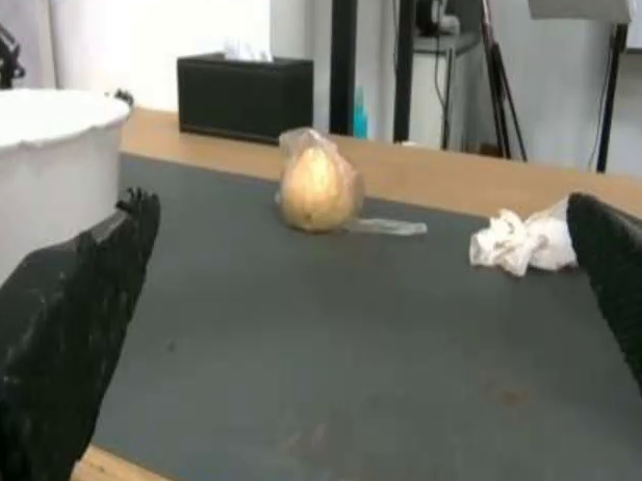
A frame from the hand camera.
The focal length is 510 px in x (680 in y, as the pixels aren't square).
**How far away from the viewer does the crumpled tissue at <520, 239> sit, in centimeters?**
45.7

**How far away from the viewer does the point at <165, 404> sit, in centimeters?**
31.0

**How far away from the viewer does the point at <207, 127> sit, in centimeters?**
84.5

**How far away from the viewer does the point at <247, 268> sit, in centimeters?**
45.1

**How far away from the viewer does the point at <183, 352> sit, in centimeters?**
35.2

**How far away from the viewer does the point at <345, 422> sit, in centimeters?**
29.8

